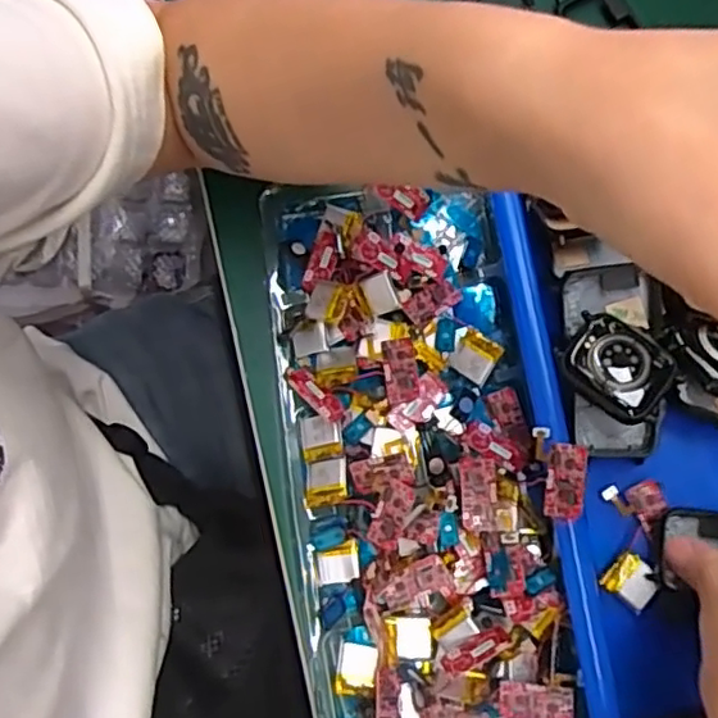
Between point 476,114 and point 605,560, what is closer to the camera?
point 476,114

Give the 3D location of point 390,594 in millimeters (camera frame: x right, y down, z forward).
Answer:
(13, 100, 311)

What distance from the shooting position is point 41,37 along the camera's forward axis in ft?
0.822

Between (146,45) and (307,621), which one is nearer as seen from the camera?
(146,45)

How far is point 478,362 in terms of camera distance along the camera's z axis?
33.1 centimetres

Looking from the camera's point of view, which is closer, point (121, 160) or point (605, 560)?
point (121, 160)

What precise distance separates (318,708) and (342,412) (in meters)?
0.125

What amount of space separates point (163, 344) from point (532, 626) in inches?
13.09

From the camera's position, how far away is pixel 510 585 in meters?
0.297

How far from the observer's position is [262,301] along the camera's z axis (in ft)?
1.157

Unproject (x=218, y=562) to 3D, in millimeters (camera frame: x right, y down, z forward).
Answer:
(-86, 125, 449)

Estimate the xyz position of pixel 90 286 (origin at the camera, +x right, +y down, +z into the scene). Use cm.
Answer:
(-33.1, -8.9, 90.2)

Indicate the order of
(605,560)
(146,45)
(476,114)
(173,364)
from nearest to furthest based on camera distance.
(476,114) → (146,45) → (605,560) → (173,364)

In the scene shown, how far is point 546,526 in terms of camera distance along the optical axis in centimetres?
31.0

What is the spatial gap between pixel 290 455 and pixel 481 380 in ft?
0.306

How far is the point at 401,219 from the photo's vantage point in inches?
13.58

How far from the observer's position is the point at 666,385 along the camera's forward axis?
296 millimetres

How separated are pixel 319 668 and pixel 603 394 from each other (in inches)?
6.49

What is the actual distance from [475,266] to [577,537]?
130 millimetres

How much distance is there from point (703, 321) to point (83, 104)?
0.257 m

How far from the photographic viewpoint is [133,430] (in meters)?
0.498

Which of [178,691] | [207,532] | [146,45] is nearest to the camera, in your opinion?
[146,45]

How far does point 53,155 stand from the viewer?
254 mm
